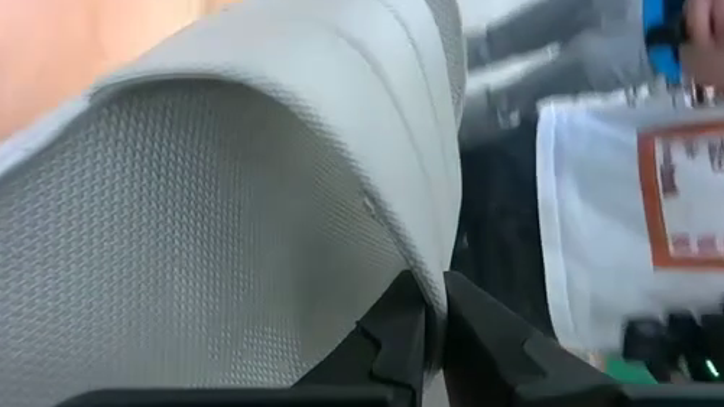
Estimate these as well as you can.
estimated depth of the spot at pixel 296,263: 147 mm
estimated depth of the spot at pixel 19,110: 194 mm
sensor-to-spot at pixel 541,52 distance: 1348 mm
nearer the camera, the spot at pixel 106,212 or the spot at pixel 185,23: The spot at pixel 106,212
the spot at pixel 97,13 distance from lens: 222 mm
